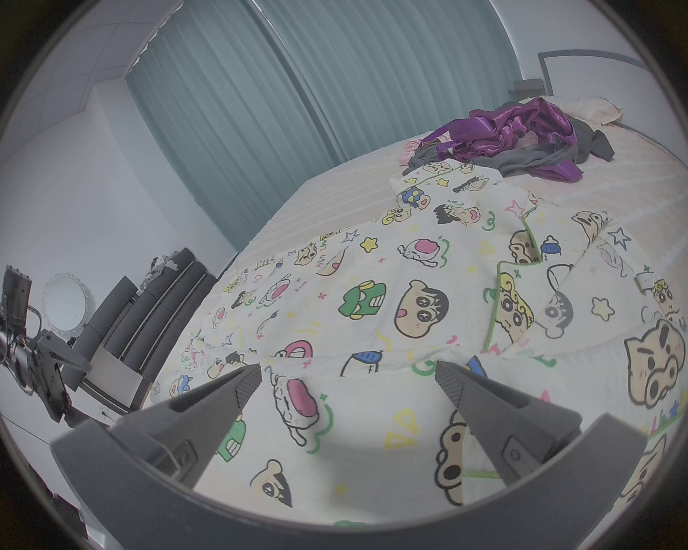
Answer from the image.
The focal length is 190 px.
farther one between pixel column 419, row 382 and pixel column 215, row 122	pixel column 215, row 122
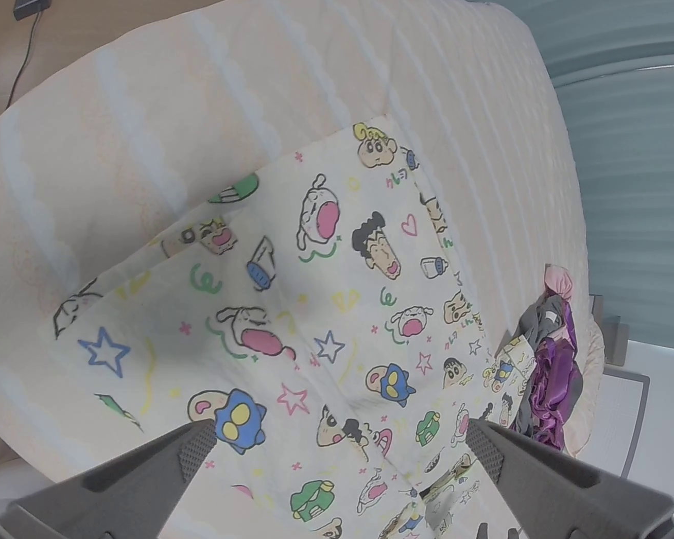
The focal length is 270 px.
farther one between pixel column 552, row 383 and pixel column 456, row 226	pixel column 552, row 383
